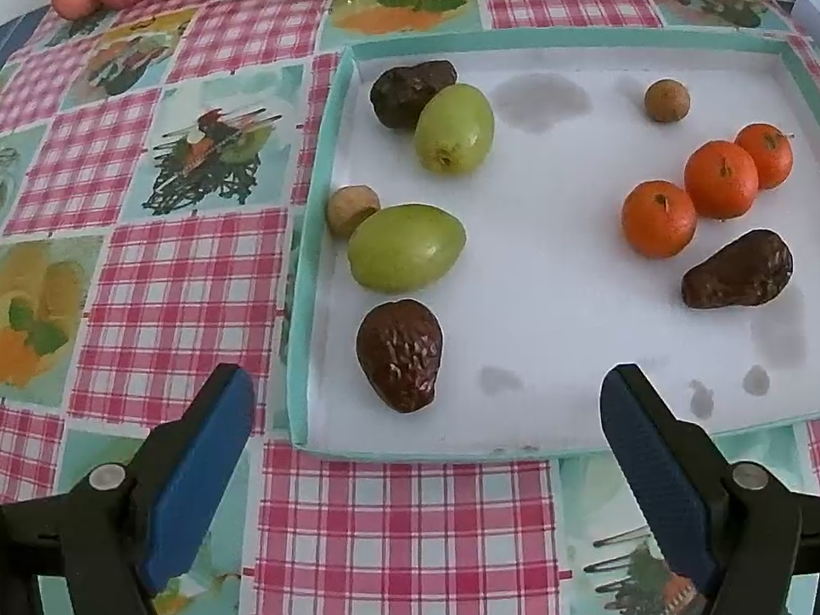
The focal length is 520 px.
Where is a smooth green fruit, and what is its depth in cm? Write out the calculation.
Position in the image: (405, 248)
Endpoints: (349, 261), (464, 232)
Size in pixels = √((464 − 349)² + (261 − 232)²) = 119 px
Actual size ≈ 5.1 cm
Depth = focal length × actual size / size in pixels = 520 × 5.1 / 119 = 22.3 cm
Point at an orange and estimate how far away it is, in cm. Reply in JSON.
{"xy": [659, 213], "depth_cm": 21.4}
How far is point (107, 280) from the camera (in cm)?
26.6
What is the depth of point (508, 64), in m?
0.31
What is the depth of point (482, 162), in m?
0.27
